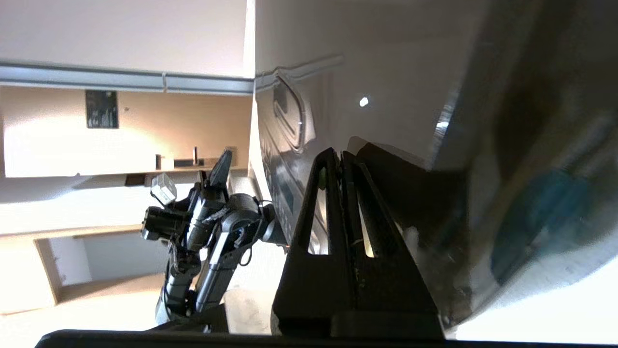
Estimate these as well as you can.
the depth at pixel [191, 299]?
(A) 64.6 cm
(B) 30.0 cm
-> A
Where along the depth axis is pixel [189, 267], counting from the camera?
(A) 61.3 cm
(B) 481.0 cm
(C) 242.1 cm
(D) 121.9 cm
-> A
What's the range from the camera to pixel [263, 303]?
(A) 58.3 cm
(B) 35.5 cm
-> B
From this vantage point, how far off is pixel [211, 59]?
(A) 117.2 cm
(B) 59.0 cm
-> A
